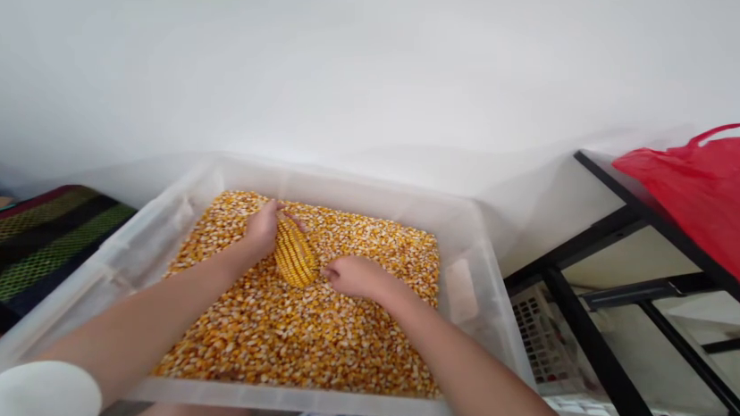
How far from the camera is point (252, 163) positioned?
0.50 m

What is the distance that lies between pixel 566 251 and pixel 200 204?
635 millimetres

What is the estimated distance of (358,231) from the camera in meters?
0.58

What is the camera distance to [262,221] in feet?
1.47

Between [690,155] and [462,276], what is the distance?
0.37m

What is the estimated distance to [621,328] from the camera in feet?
2.81

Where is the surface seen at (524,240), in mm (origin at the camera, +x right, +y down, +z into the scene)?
(375, 100, 698)

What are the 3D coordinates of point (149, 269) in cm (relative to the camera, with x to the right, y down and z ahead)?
(-30.2, 10.7, 42.0)

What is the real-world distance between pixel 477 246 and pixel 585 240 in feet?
0.60

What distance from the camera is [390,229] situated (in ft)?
1.97

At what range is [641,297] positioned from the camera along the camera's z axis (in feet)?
1.38

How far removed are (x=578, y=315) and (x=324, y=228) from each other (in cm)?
45.6

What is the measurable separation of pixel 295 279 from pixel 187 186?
0.824ft

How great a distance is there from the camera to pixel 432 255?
23.86 inches

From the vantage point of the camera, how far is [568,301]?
49.2 cm

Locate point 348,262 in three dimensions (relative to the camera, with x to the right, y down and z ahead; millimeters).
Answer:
(-31, 100, 427)

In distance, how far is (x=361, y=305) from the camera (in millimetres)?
507

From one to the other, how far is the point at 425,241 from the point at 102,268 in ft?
1.64
